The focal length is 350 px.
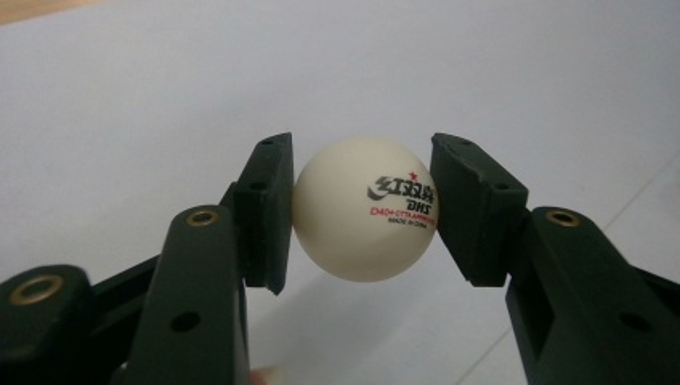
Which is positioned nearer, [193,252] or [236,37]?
[193,252]

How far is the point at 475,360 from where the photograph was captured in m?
0.157

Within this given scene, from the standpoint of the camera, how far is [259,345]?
5.74 inches

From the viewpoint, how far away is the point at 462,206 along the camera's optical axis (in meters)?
0.093

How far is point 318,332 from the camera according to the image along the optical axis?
152 millimetres

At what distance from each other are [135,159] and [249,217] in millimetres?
128

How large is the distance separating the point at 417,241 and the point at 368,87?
152mm

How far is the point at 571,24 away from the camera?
297 millimetres

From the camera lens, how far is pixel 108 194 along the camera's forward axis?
16.6 centimetres

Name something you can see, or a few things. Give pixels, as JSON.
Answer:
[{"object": "printed white ball", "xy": [364, 209]}]

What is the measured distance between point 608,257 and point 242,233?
77 mm

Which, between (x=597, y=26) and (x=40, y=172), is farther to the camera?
(x=597, y=26)

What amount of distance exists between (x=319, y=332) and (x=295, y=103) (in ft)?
0.426

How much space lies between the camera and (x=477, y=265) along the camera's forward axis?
0.087 m

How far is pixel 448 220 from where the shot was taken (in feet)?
0.332

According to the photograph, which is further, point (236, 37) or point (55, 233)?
point (236, 37)

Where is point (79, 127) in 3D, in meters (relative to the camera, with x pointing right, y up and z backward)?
(-0.136, 0.034, -0.180)

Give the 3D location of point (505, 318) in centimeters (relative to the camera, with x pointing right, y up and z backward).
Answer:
(8.0, -6.1, -16.8)
